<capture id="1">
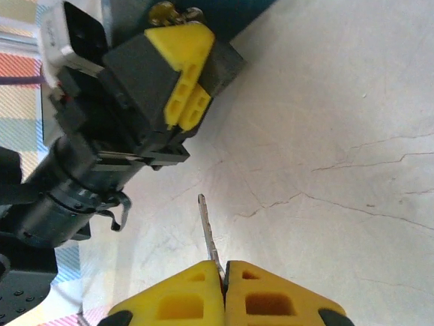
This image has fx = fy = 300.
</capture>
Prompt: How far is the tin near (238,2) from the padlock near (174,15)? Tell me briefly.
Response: Approximately 4.3 cm.

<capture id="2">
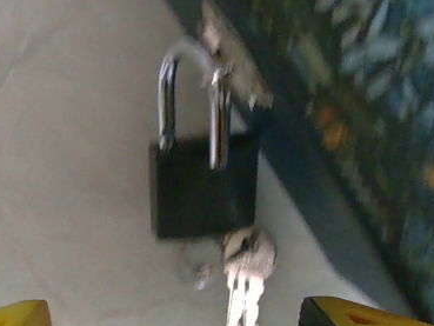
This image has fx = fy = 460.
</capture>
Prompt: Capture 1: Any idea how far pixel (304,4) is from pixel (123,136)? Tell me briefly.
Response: I get 13.8 cm.

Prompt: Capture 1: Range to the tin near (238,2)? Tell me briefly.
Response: It's roughly 19.3 cm from the lens.

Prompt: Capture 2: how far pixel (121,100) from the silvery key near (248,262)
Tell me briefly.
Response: Approximately 6.7 cm.

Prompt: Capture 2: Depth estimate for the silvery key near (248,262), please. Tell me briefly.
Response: Its depth is about 15.4 cm.

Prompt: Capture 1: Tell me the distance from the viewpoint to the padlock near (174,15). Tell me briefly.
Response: 18.6 cm, roughly.

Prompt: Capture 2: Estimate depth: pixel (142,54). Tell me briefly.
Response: It's 14.4 cm away.

